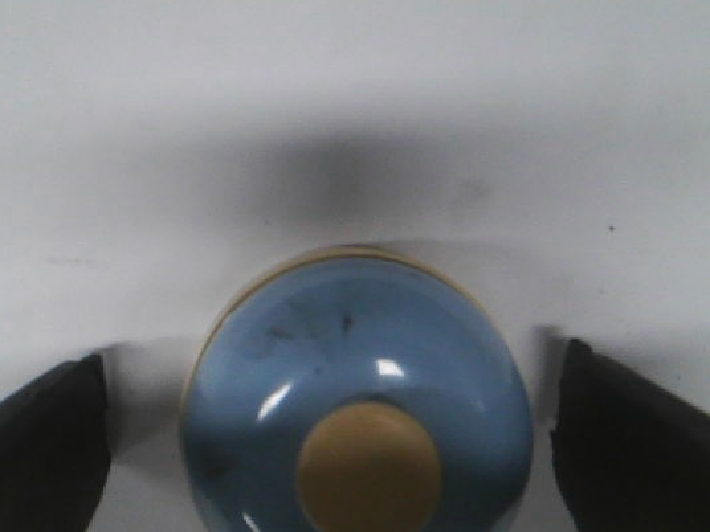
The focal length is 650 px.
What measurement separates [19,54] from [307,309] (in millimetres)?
81

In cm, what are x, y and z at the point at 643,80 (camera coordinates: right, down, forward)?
(6.0, -3.9, 13.8)

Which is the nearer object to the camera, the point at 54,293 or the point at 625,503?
the point at 625,503

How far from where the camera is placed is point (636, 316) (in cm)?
13.9

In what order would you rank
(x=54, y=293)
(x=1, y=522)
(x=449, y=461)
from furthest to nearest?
(x=54, y=293), (x=449, y=461), (x=1, y=522)

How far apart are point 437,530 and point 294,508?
0.021 m

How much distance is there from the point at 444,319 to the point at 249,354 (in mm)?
31

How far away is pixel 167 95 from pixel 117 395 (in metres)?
0.061

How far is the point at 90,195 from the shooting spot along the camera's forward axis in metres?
0.128

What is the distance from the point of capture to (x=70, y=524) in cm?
9.3

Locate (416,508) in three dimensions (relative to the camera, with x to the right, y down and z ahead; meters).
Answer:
(0.009, 0.034, 0.093)

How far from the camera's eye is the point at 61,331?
0.421 feet

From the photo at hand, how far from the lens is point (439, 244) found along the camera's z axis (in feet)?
0.443

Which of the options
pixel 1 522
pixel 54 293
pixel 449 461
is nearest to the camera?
pixel 1 522

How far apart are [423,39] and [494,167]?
30 mm

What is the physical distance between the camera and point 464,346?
0.103m

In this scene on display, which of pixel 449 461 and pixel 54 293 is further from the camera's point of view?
pixel 54 293

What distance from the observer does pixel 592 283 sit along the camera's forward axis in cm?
13.8

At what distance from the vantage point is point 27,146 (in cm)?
12.7

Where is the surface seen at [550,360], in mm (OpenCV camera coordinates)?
(40, 20, 137)

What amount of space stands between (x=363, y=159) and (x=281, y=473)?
0.216 feet

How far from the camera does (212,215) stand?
13.1cm

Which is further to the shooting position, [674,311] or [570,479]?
[674,311]
